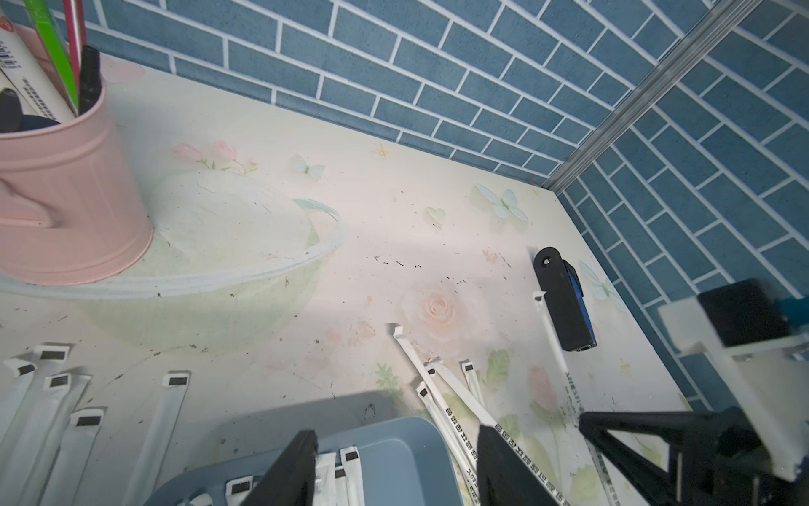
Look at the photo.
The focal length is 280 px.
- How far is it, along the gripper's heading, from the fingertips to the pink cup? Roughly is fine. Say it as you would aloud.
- ten centimetres
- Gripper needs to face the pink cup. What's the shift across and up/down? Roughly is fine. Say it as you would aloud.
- left: nineteen centimetres and up: four centimetres
